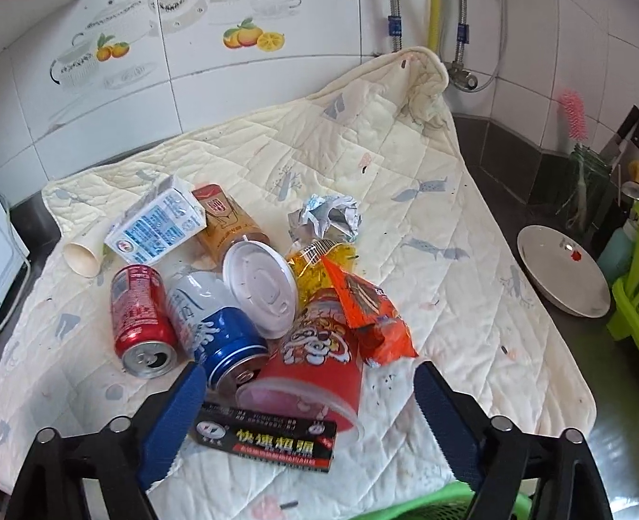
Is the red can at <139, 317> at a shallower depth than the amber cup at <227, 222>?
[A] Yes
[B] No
A
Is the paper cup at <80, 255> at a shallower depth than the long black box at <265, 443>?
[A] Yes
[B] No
B
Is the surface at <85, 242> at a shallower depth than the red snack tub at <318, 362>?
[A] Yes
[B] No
B
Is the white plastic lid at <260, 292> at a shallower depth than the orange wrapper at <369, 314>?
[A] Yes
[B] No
B
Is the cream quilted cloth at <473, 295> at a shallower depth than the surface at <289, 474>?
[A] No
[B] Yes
A
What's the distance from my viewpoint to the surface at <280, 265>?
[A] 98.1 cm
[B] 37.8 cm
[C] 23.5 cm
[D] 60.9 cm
C
